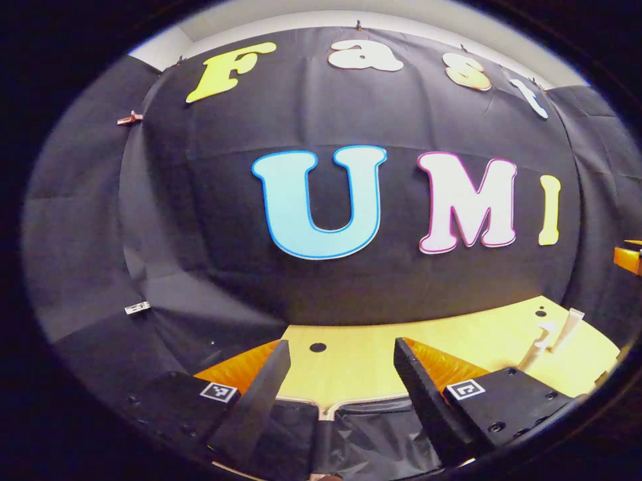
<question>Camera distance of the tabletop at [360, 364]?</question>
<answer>Somewhere near 528 millimetres.</answer>
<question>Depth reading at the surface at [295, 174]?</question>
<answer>The camera is 524 millimetres from the surface at [295, 174].</answer>
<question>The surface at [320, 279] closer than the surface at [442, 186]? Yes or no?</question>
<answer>no</answer>
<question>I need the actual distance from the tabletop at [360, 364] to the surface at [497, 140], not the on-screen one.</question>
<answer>That's roughly 925 millimetres.</answer>
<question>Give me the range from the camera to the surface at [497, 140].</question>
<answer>I'd estimate 456 millimetres.</answer>
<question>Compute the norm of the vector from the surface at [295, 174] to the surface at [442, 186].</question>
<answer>Best guess: 392 millimetres.</answer>
